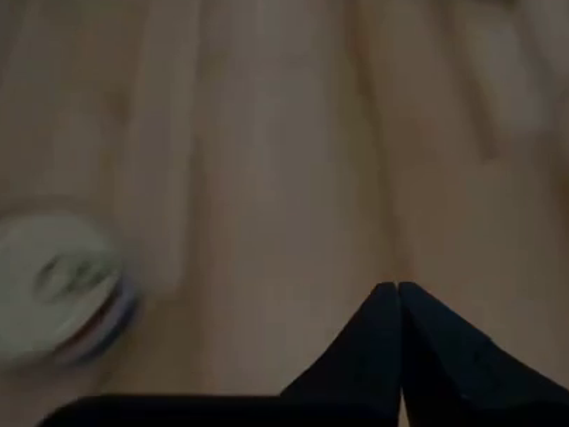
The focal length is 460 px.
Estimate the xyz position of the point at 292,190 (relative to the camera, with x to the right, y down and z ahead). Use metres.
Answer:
(0.006, -0.015, 0.314)

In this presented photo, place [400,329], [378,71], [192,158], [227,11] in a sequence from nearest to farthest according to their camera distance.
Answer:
[400,329] → [192,158] → [378,71] → [227,11]

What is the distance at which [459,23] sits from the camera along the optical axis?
0.393 meters

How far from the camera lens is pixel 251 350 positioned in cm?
26.3

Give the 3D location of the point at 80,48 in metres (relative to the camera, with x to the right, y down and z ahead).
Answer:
(-0.160, -0.131, 0.393)

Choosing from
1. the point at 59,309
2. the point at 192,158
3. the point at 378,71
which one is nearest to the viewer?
the point at 59,309

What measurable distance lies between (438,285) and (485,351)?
0.220m

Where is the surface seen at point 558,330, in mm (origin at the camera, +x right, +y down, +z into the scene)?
(165, 71, 255)

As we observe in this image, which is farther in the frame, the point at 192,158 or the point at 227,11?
the point at 227,11

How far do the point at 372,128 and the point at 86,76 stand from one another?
0.730 ft

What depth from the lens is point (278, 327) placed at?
0.268 metres

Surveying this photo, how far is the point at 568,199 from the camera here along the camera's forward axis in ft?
0.980

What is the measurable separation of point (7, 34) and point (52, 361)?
0.279m

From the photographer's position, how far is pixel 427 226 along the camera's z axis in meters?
0.295

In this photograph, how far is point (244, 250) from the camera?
29.4cm

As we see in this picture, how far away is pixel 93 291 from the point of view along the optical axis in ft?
0.795

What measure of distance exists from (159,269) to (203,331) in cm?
4.9

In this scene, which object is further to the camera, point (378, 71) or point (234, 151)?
point (378, 71)

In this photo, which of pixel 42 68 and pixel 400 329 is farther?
pixel 42 68

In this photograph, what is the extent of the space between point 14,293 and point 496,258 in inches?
10.66

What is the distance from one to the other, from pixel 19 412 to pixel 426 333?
0.840 feet

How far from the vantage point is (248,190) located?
1.037 ft

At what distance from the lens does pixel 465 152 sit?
323 mm
